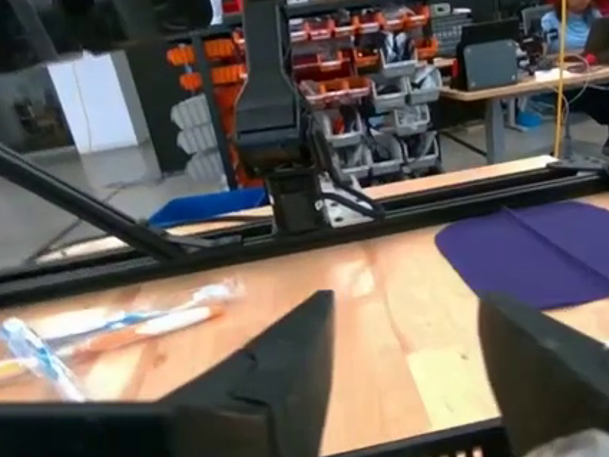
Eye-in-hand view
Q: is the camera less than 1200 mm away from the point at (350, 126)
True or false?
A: false
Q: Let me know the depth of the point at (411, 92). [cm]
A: 196.8
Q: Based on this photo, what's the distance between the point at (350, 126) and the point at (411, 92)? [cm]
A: 31.2
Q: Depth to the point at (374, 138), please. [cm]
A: 209.4
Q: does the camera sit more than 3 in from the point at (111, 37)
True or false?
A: true
